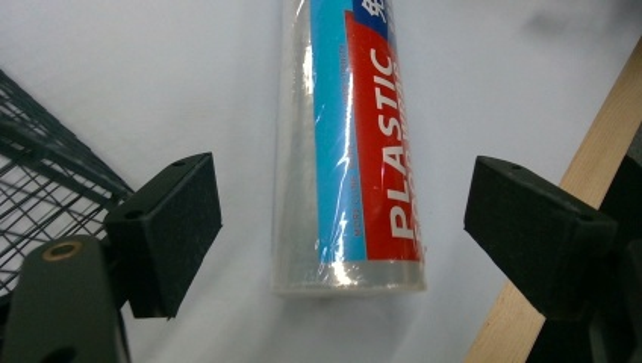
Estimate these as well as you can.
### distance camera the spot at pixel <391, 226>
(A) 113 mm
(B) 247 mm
(A) 113 mm

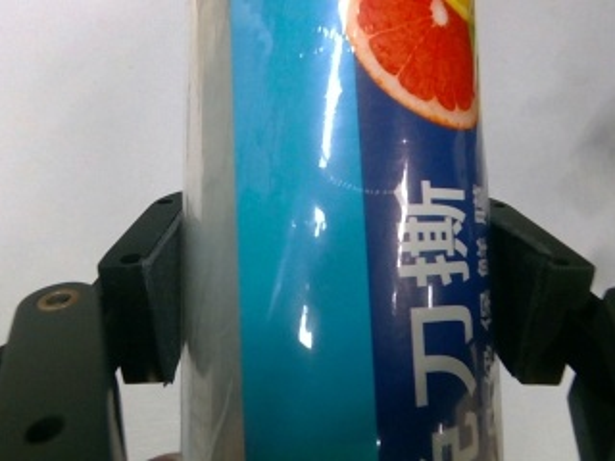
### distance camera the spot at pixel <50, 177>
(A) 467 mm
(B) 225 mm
(B) 225 mm

